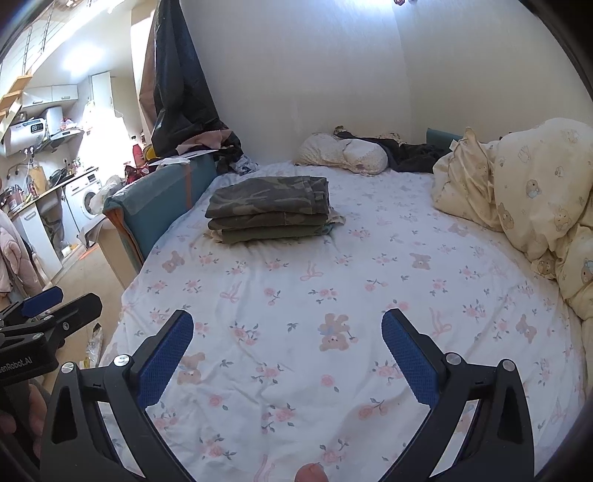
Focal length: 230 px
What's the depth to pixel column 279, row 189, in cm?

It's 55.3 centimetres away.

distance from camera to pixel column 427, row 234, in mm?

515 millimetres.

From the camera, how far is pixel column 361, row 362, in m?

Approximately 0.276 metres.

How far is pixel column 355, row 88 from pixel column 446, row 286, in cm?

It comes to 155.9 centimetres.

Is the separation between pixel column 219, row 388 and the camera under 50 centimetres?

yes

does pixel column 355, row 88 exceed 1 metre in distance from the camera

yes

